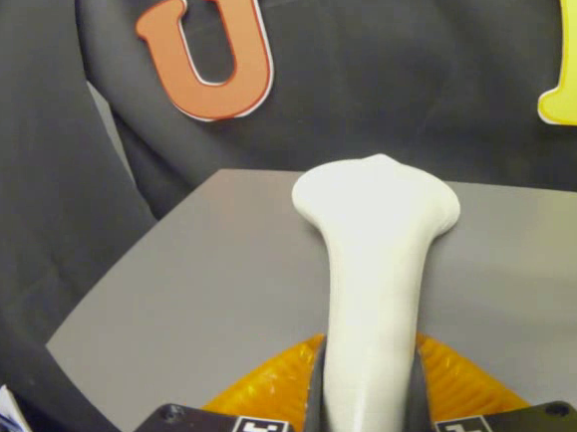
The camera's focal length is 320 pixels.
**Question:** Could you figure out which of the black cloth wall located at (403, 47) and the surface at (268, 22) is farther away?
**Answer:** the surface at (268, 22)

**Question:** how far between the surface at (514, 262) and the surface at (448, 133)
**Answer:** about 297 millimeters

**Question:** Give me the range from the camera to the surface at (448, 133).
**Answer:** about 374 millimeters

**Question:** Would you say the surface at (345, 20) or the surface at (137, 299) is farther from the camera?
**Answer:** the surface at (345, 20)

